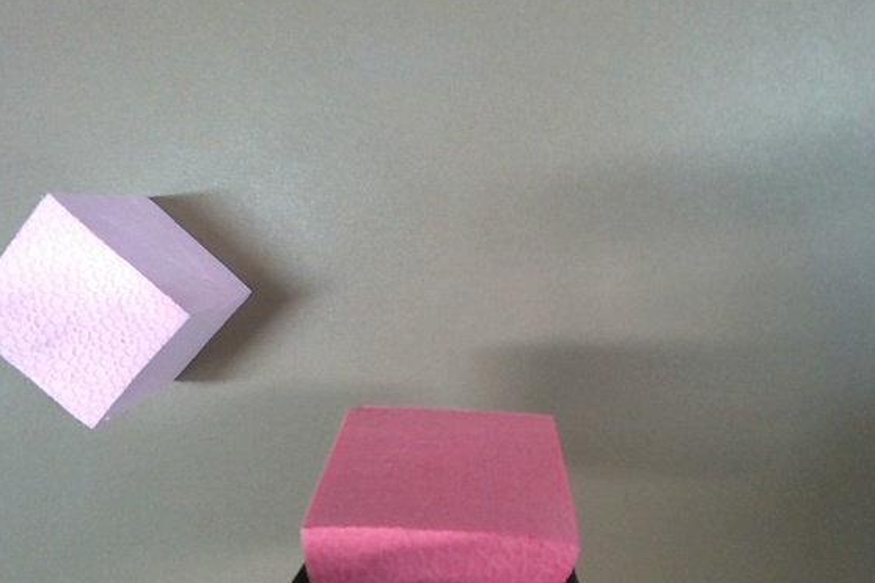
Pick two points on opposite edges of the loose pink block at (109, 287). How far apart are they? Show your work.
Actual size: about 8.3 cm
Opposite edges: (28, 379), (171, 218)
Size in the image = sqrt((171 - 28)^2 + (379 - 218)^2) = 215 px
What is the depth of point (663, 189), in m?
0.257
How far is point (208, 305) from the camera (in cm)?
22.6
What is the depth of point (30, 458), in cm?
29.3
